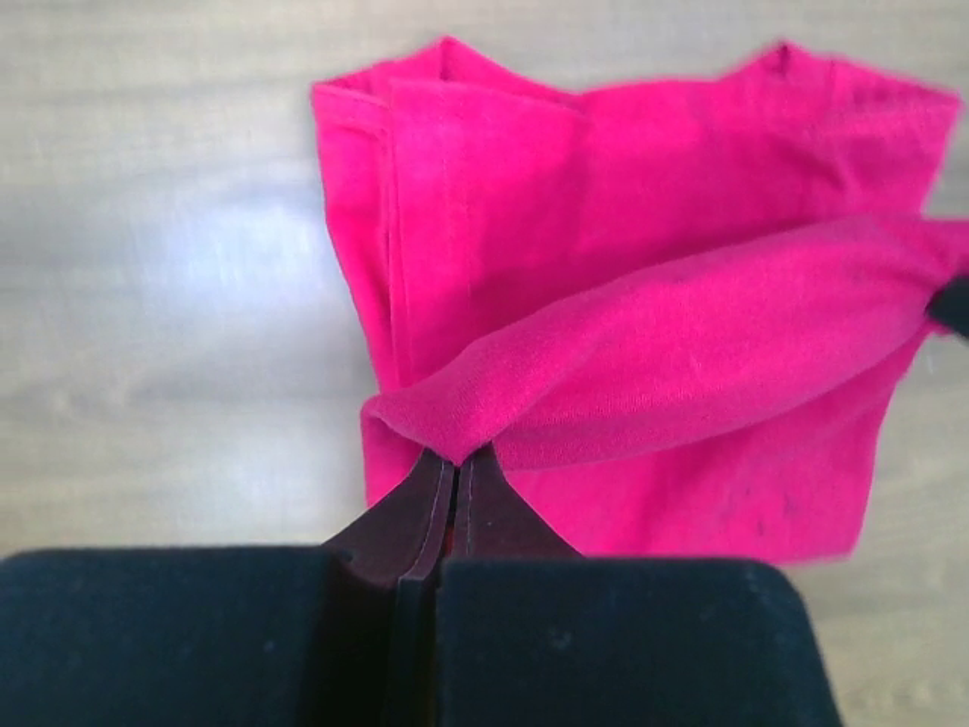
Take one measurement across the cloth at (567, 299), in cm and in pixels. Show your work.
Physical size: about 19.0 cm
Opposite edges: (353, 297), (926, 304)
Size in pixels = sqrt((926 - 353)^2 + (304 - 297)^2) = 573 px
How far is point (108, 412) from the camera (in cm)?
24.8
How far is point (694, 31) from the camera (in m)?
0.24
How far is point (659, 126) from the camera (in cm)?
23.9
